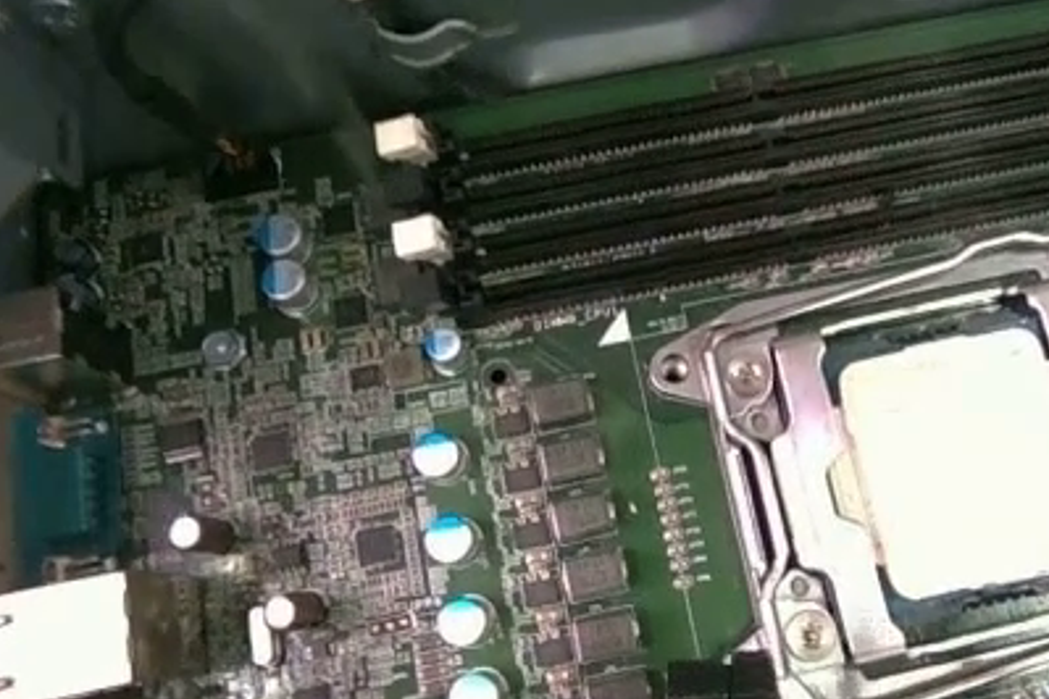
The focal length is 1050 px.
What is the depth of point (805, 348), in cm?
19.1
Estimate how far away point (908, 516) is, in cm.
18.1
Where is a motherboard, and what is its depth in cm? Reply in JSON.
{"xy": [1045, 350], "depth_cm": 19.2}
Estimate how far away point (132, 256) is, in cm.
20.0
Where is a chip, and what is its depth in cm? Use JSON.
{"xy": [571, 458], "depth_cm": 18.4}
